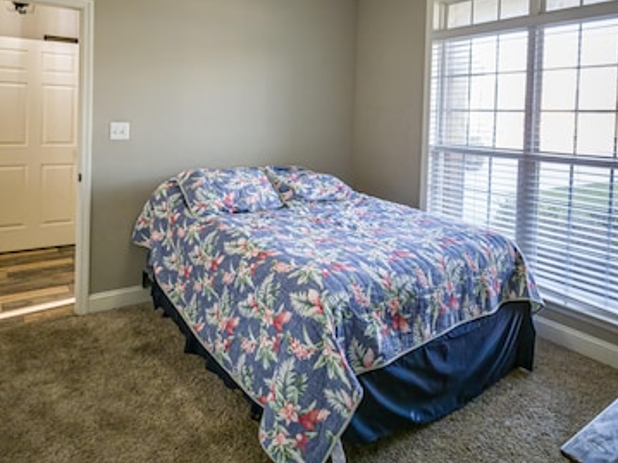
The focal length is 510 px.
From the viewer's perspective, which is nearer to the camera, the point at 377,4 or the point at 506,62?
the point at 506,62

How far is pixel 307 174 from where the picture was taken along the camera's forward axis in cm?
381

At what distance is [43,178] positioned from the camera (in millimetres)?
5160

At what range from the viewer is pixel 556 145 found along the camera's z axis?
309 centimetres

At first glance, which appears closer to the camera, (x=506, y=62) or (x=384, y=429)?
(x=384, y=429)

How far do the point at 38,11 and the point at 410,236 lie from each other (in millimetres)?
4666

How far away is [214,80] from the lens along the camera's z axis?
152 inches

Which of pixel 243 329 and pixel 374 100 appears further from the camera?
pixel 374 100

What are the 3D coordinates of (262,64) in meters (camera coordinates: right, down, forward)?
(-0.37, -1.36, 4.05)

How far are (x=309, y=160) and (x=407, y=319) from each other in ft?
8.15

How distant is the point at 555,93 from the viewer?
10.1 ft

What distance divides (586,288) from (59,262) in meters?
4.31

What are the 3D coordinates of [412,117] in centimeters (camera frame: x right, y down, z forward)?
(84, -92, 403)

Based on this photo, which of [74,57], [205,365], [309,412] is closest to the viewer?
[309,412]

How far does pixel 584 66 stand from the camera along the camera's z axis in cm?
289

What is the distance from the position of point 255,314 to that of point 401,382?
0.69 m

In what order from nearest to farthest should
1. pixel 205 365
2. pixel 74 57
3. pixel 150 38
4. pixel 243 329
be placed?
pixel 243 329
pixel 205 365
pixel 150 38
pixel 74 57

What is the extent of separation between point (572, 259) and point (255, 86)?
8.58 ft

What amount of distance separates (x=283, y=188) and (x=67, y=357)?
65.5 inches

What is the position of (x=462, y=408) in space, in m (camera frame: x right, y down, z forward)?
(0.74, 0.84, 2.51)

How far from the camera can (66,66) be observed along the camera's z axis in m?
5.13

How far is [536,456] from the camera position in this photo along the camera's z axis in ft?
7.07

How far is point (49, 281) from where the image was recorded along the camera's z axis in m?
4.30
